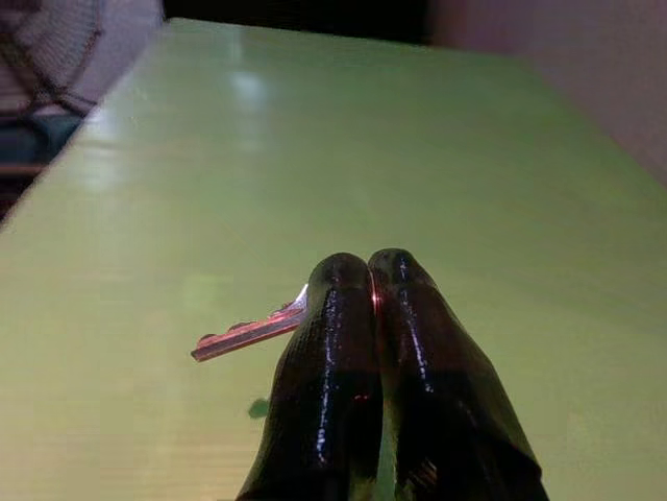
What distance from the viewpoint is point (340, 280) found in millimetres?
81

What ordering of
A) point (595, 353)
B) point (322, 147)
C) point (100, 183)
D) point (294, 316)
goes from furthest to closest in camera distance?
point (322, 147) > point (100, 183) > point (595, 353) > point (294, 316)

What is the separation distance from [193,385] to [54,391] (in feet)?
0.15

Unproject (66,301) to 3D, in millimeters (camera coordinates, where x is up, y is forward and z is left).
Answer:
(-22, 172, 109)

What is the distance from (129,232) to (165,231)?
1.6 cm

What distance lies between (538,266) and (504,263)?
0.02 meters

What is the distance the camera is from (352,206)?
0.24 meters

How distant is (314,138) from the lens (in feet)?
0.97

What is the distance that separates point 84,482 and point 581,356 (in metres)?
0.19

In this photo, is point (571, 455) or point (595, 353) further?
point (595, 353)

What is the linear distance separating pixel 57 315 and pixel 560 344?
209 millimetres

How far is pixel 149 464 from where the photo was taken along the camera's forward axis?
13.1 centimetres

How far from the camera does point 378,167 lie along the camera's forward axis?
0.906 ft

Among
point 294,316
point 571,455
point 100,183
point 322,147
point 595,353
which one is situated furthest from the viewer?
point 322,147

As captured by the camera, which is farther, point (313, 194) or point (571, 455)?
point (313, 194)

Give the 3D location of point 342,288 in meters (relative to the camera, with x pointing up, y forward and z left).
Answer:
(-0.008, 0.077, -0.002)

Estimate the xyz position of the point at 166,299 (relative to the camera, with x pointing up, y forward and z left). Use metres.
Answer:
(-0.022, 0.178, 0.071)

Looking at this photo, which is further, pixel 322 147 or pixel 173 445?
pixel 322 147

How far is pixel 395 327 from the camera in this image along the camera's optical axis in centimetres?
7.0

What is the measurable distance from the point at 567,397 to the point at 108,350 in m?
0.18

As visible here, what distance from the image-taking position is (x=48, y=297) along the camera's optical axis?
172mm

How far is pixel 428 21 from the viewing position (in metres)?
0.85

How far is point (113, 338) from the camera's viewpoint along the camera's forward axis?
6.36 inches
